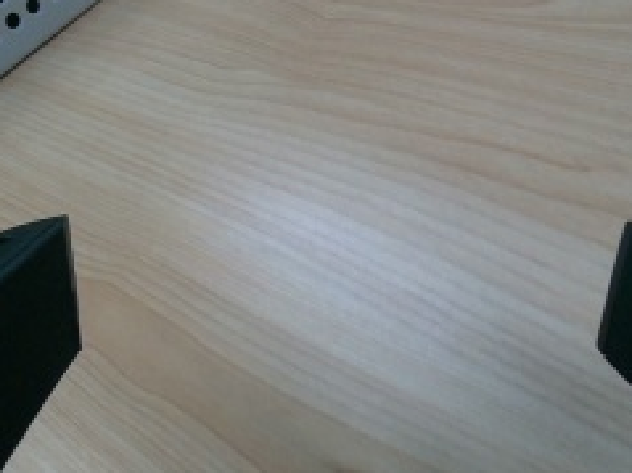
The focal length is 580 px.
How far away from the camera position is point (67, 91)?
289 mm

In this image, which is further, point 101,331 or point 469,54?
point 469,54

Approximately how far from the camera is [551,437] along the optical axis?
15.3 cm

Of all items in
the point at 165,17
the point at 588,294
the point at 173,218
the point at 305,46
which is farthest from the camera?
the point at 165,17

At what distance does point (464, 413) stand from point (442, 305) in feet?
0.110

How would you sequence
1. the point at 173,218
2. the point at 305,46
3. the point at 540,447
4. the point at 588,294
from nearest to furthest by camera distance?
1. the point at 540,447
2. the point at 588,294
3. the point at 173,218
4. the point at 305,46

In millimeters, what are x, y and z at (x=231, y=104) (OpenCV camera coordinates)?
(-39, -60, 257)

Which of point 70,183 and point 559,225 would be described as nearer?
point 559,225

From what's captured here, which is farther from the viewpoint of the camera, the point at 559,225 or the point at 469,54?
the point at 469,54

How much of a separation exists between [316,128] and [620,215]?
0.115m

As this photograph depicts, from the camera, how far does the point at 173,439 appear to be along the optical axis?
168 millimetres

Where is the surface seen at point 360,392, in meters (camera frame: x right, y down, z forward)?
(0.012, 0.045, 0.168)

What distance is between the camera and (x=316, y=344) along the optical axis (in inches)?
7.02

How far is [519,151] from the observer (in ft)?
0.694

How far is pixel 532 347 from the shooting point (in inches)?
6.59

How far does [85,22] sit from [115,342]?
8.87 inches

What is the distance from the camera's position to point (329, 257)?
198mm

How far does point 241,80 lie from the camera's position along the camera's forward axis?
0.876ft

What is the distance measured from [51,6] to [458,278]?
0.277 m

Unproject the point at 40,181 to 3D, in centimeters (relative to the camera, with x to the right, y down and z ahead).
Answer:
(-12.3, -2.5, 24.9)

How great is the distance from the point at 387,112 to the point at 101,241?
0.412 feet

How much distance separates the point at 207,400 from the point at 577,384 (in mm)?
104

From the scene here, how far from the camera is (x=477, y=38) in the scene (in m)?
0.255
